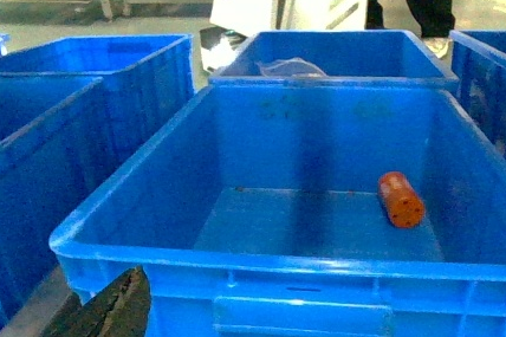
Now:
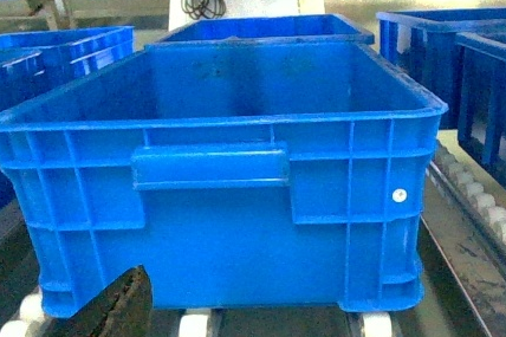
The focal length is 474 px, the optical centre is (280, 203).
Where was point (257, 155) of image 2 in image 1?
[358, 309]
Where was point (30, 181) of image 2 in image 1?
hidden
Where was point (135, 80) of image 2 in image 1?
[200, 125]
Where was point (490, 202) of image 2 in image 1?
out of view
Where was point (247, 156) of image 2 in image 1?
[347, 310]
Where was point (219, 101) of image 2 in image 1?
[284, 143]
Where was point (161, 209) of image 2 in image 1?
out of view
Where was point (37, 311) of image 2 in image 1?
out of view
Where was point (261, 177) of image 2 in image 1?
[360, 332]
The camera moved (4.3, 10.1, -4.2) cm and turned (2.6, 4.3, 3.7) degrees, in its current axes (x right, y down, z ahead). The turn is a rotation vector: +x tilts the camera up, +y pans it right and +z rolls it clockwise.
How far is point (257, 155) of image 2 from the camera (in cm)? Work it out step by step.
Same point in image 1: (358, 309)
Lens distortion: small
Without the rotation = (358, 309) rotated by (-2.6, -4.3, -3.7) degrees = (330, 326)
Parallax in y = 326 - 155 = 171 px
Pixels from centre = 326 - 203 = 123 px
Depth = (focal length * move down - pixels from centre * move ahead) / parallax = (474 * 10.1 - 123 * (-4.2)) / 171 = (4787.4 - (-516.6)) / 171 = 5304 / 171 = 31.0 cm
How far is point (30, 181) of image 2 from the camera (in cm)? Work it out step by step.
Same point in image 1: hidden, so can't triangulate
Depth ≈ 34.0 cm
